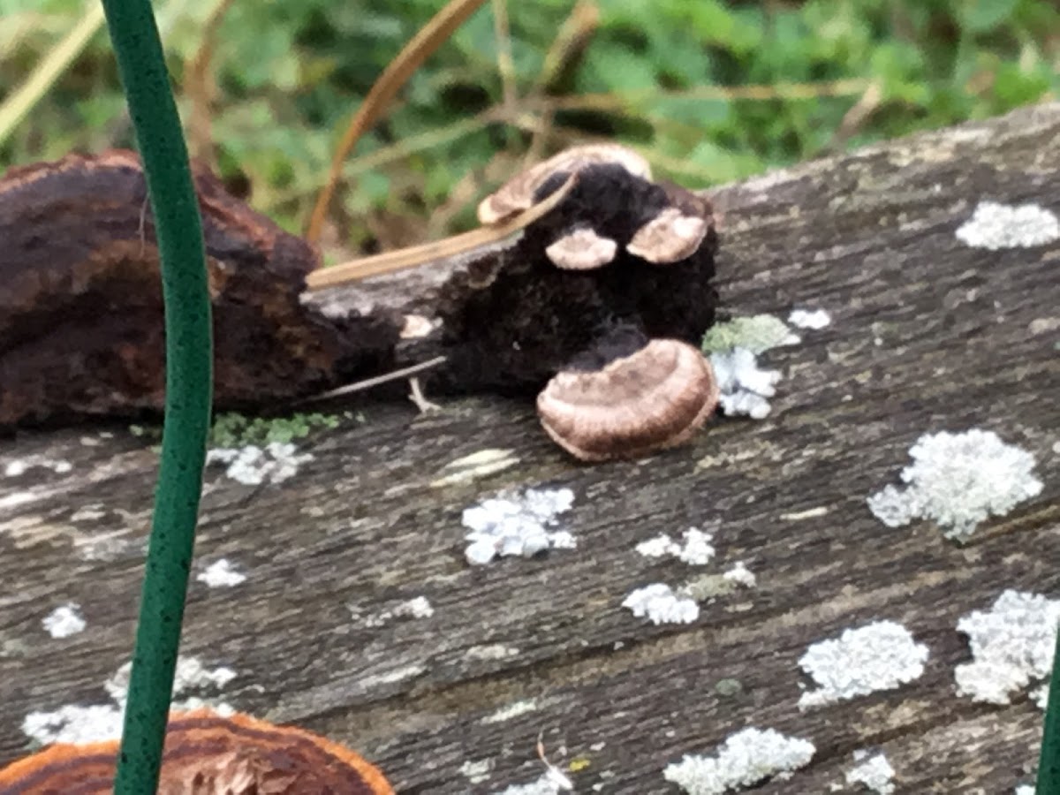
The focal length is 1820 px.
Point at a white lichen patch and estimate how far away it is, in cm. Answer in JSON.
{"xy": [113, 712], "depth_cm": 15.8}
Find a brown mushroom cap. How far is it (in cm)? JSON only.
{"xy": [631, 403], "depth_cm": 17.3}
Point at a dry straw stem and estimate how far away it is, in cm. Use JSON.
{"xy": [435, 247], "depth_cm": 19.3}
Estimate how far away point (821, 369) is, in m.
0.183
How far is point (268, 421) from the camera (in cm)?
17.8
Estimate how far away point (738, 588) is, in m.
0.166
